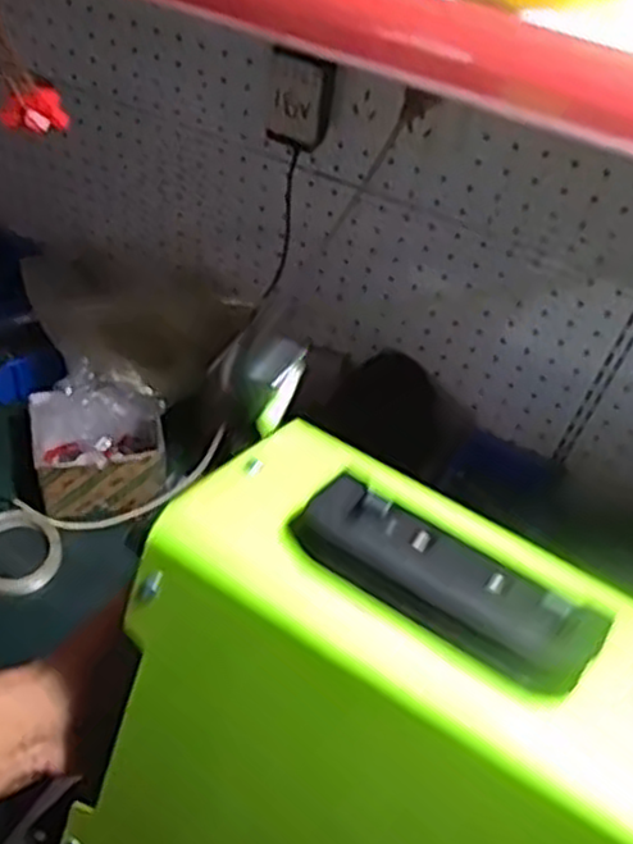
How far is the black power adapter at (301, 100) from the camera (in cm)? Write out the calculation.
Edge pixels: (301, 54), (301, 152)
Real span ≈ 8.4 cm
Span in pixels = 152 − 54 = 98 px
Focal length ≈ 900 px
Depth = focal length × real span / span in pixels = 900 × 8.4 / 98 = 77.1 cm
